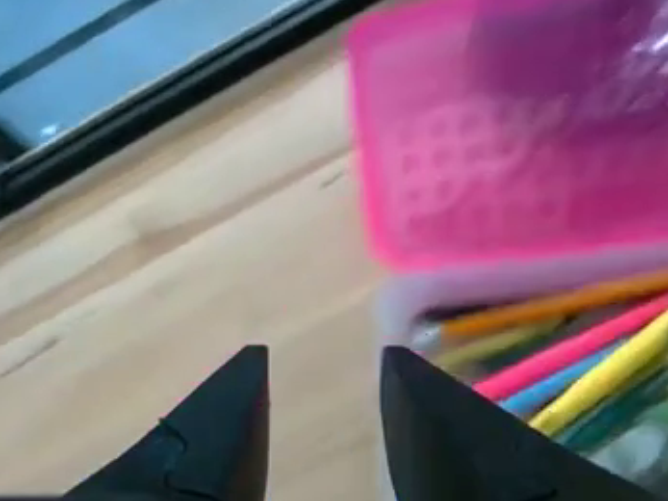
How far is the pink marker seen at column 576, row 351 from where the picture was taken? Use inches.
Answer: about 11.5in
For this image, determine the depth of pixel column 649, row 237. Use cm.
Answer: about 31.4cm
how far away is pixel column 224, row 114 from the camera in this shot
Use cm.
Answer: about 42.0cm
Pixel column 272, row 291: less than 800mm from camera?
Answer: yes
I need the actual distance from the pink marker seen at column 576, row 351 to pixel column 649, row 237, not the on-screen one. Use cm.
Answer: about 7.0cm
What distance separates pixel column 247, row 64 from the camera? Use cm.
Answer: about 42.5cm
